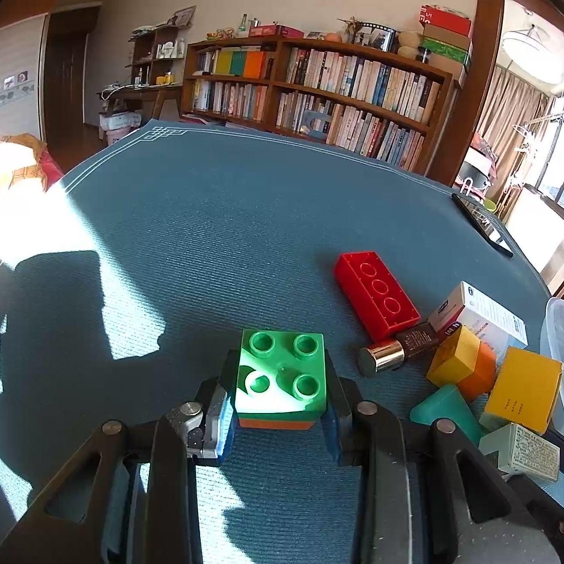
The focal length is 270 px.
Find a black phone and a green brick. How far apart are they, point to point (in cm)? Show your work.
Black phone: pixel (471, 210), depth ≈ 37.5 cm
Green brick: pixel (280, 376), depth ≈ 8.9 cm
Difference in the image plane ≈ 39.7 cm
Depth difference = 37.5 - 8.9 = 28.6 cm
Total distance = √(difference in the image plane² + depth difference²) = √(39.7² + 28.6²) = 48.9 cm
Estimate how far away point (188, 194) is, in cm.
24.2
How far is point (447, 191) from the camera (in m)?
0.432
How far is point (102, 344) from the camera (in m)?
0.125
